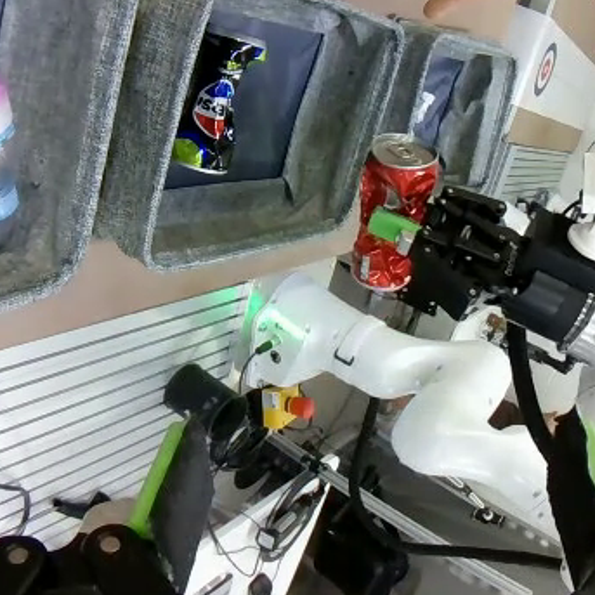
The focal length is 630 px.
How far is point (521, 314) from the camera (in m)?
0.470
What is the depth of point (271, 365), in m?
1.037
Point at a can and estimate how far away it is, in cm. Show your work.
Location: (205, 132)
Edges: (196, 168), (236, 37)
Size in pixels = sqrt((236 - 196)**2 + (168 - 37)**2) = 137 px
True size ~ 10.7 cm
Depth = focal length * true size / size in pixels = 630 * 10.7 / 137 = 49.2 cm
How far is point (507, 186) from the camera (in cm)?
203.6
